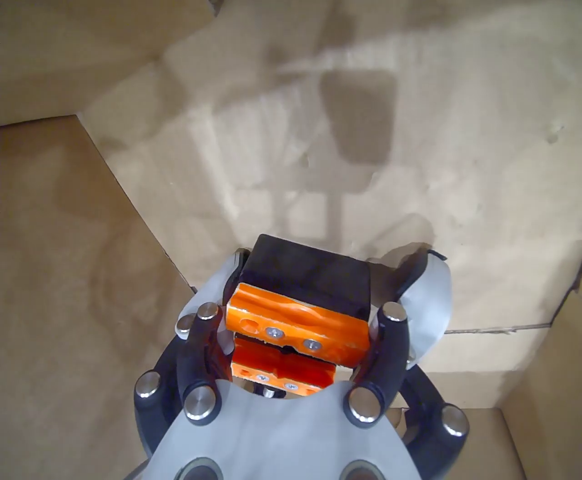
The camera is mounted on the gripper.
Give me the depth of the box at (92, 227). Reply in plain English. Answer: 104 mm, roughly.
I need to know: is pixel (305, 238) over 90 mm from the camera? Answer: Yes.
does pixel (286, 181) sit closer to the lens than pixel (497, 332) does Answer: Yes.
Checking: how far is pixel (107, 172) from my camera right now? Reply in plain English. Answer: Around 113 mm.
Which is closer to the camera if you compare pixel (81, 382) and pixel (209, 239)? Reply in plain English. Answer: Pixel (81, 382) sits closer.
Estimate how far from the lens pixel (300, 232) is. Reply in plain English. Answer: Roughly 116 mm.
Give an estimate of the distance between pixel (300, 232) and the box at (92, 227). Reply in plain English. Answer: Close to 102 mm.
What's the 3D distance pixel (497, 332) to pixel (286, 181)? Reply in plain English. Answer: They're about 153 mm apart.
